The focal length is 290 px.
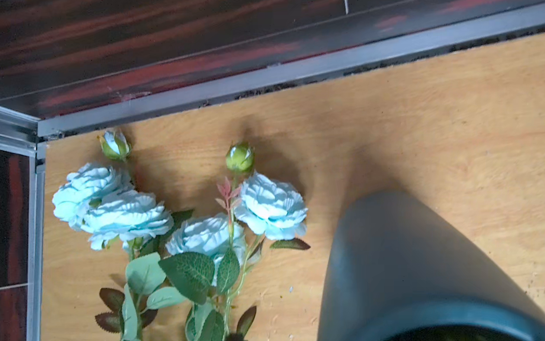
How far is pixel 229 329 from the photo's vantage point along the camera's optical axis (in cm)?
29.5

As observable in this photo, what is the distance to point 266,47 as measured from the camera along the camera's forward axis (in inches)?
11.21

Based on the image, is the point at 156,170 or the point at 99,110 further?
the point at 99,110

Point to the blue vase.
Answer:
(404,261)

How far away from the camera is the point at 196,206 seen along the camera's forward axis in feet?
1.070

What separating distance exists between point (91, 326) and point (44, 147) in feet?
0.701

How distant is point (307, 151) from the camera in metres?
0.298

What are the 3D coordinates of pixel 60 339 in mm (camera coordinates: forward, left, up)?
(356, 234, -179)

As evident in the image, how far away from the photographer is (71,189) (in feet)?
1.029

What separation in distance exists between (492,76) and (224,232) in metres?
0.285

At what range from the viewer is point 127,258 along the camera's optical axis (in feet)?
1.117

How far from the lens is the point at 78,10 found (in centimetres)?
23.5

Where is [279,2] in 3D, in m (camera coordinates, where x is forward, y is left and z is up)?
(0.231, -0.007, 0.121)

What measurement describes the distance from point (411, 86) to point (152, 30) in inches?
9.33

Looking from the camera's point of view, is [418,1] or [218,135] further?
[218,135]

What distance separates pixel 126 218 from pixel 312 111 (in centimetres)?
20.1

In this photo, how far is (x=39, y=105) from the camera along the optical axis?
38.1cm

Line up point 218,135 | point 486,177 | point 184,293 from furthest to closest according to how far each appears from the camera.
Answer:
point 218,135 > point 486,177 > point 184,293
